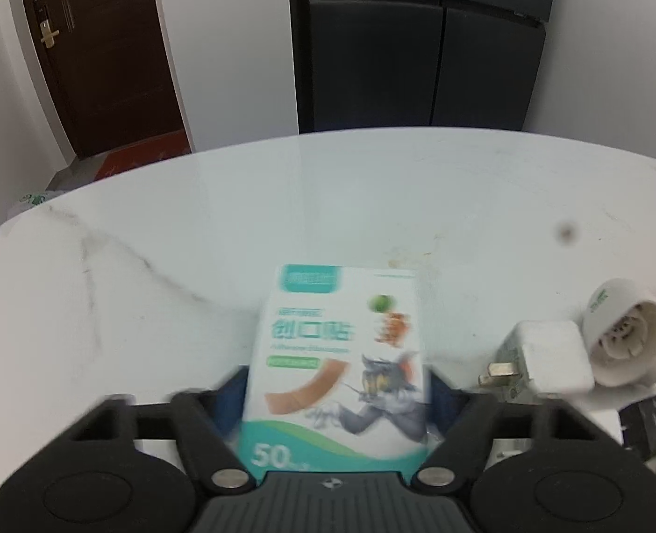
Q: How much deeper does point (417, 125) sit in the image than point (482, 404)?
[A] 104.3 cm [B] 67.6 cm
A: [A] 104.3 cm
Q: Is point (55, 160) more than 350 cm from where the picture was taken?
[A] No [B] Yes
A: [A] No
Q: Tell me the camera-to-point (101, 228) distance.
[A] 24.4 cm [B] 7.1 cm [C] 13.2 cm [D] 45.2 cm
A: [A] 24.4 cm
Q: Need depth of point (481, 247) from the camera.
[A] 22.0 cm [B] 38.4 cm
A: [A] 22.0 cm
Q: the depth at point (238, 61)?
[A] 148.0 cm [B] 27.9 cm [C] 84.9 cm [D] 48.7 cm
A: [C] 84.9 cm
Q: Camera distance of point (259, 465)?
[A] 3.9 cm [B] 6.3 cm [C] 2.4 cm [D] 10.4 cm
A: [D] 10.4 cm
